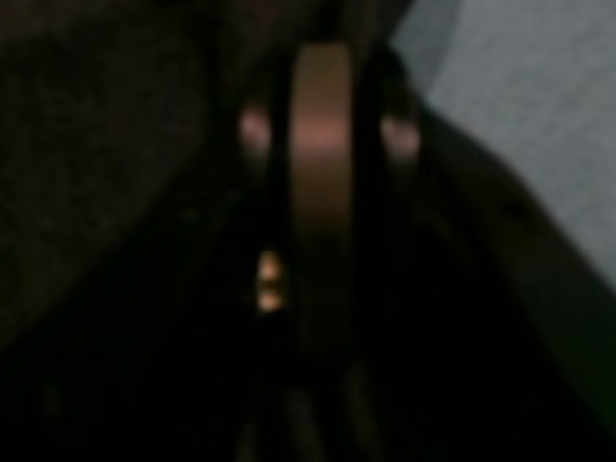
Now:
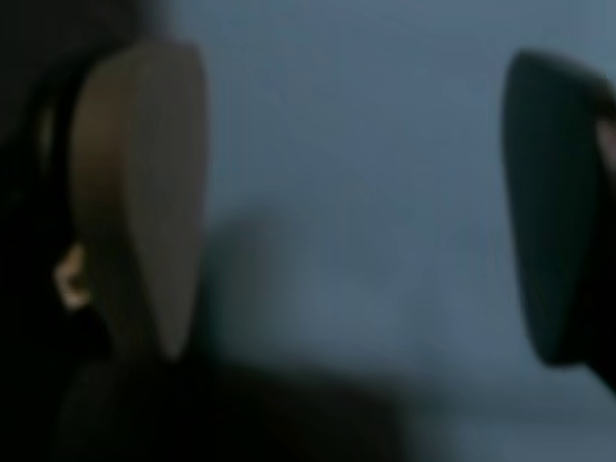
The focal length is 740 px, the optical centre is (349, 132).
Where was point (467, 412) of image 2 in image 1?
out of view
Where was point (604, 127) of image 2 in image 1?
on the gripper
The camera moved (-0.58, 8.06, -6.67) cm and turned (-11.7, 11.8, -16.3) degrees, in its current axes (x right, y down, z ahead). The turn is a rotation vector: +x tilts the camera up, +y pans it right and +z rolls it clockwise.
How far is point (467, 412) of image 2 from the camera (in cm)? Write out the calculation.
In image 1: out of view, so can't triangulate
Estimated depth ≈ 17.1 cm
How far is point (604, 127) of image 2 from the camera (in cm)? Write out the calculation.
In image 1: it moves with the camera, so can't triangulate
Estimated depth ≈ 8.2 cm
